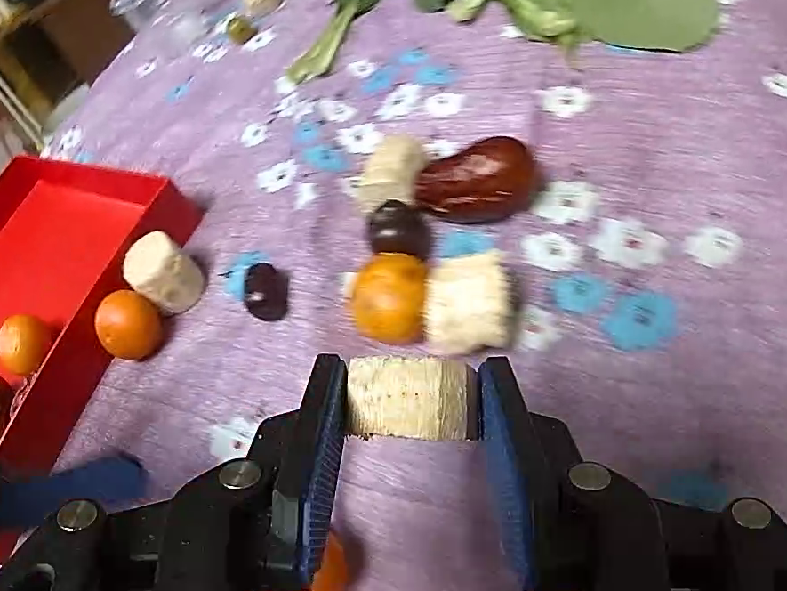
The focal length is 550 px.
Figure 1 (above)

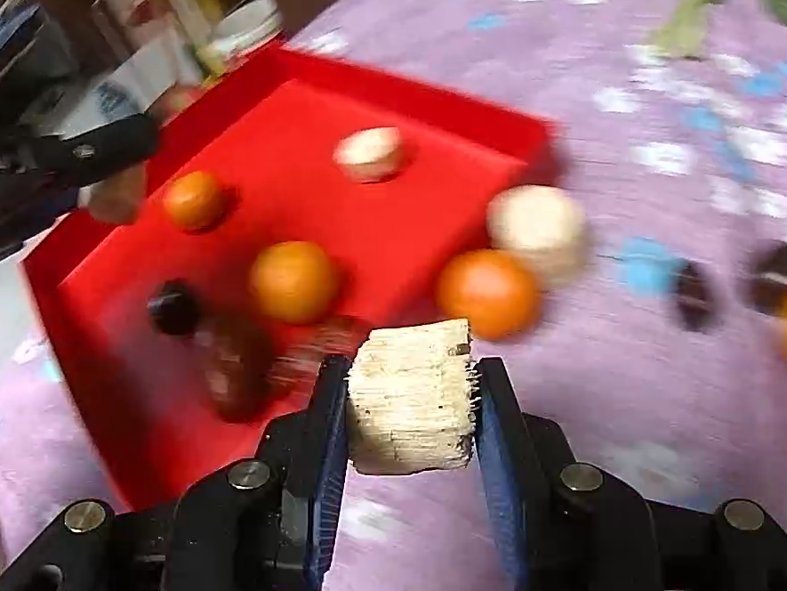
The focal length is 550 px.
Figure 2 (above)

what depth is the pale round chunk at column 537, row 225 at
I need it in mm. approximately 199 millimeters
